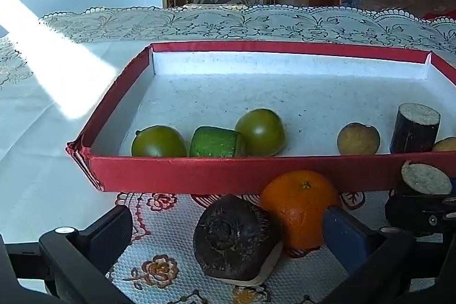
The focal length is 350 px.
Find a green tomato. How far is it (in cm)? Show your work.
Location: (159, 140)
Opposite edges: (133, 141), (183, 141)
Span in pixels = 183 - 133 = 50 px
Real span: about 3.1 cm
Depth = focal length * real span / span in pixels = 350 * 3.1 / 50 = 21.7 cm
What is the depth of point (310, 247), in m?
0.175
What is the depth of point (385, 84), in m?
0.341
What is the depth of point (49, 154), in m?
0.245
